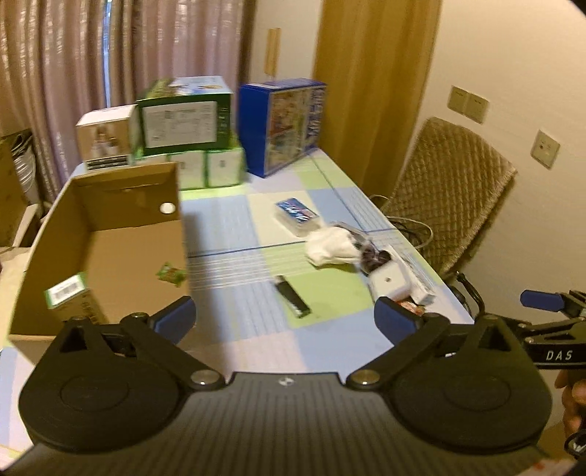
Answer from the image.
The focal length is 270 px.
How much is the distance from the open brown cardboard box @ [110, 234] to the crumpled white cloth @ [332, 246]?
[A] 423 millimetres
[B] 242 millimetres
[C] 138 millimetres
A

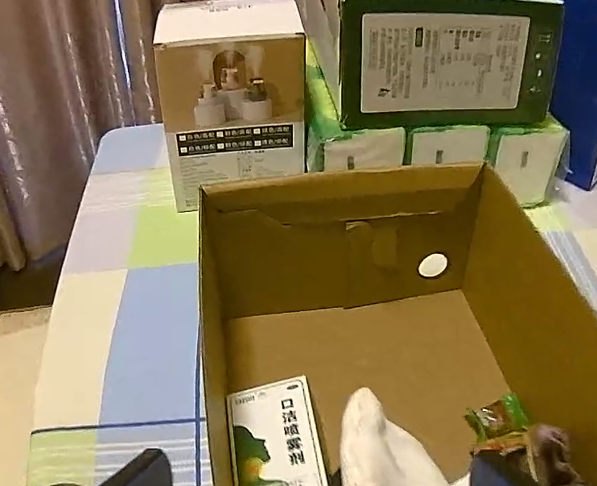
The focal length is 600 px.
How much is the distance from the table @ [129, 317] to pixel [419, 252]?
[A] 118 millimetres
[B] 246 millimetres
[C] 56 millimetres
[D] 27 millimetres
B

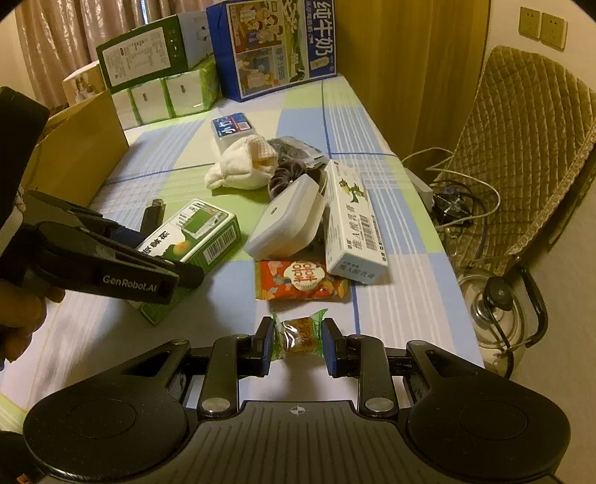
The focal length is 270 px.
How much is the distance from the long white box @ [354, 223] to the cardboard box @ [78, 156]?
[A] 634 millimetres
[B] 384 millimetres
B

